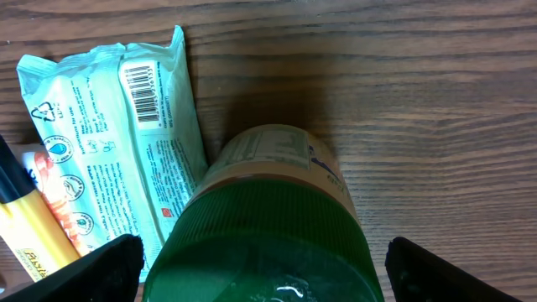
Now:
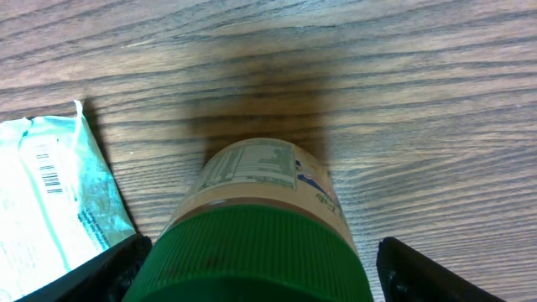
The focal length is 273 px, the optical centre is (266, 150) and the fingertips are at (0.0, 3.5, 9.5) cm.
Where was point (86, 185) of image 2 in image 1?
[179, 113]
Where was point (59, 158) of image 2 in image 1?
[159, 82]
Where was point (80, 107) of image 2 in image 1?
[179, 33]
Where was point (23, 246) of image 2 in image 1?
[110, 171]
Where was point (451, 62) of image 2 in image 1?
out of view
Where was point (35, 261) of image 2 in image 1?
[120, 188]
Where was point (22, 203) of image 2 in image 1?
[114, 128]
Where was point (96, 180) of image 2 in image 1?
[186, 112]
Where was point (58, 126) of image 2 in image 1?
[155, 51]
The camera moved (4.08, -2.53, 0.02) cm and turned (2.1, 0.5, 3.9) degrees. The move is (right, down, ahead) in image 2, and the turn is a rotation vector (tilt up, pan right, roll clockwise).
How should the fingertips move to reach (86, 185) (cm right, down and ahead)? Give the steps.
In image 1: (179, 113)
Lens distortion: small
Without the rotation = (179, 113) rotated by (-2.1, -0.5, -3.9) degrees = (175, 129)
Shift in x = 175 - 86 = 89 px
Pixels from centre = 175 - 266 = -91 px
Depth = (focal length × move right - pixels from centre × move ahead) / shift = (273 × 4.08 - (-91) × 0.02) / 89 = (1113.84 - (-1.82)) / 89 = 1115.66 / 89 = 12.5 cm
Right of the camera = (x - centre x) × depth / focal length = (86 - 266) × 12.5 / 273 = -8.2 cm
Down from the camera = (y - centre y) × depth / focal length = (185 - 150) × 12.5 / 273 = 1.6 cm
Offset = (right, down, depth) - fingertips = (-8.2, 1.6, 12.5) - (0.0, 3.5, 9.5) = (-8.2, -1.9, 3.0) cm
Between the fingers? no
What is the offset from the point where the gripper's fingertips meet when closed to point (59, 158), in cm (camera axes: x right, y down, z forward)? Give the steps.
In image 1: (159, 82)
Lens distortion: small
Without the rotation = (159, 82) rotated by (-2.1, -0.5, -3.9) degrees = (153, 100)
Shift in x = 153 - 59 = 94 px
Pixels from centre = 153 - 266 = -113 px
Depth = (focal length × move right - pixels from centre × move ahead) / shift = (273 × 4.08 - (-113) × 0.02) / 94 = (1113.84 - (-2.26)) / 94 = 1116.1 / 94 = 11.9 cm
Right of the camera ≈ -9.2 cm
Down from the camera ≈ 0.4 cm
Offset = (right, down, depth) - fingertips = (-9.2, 0.4, 11.9) - (0.0, 3.5, 9.5) = (-9.2, -3.1, 2.4) cm
Between the fingers? no
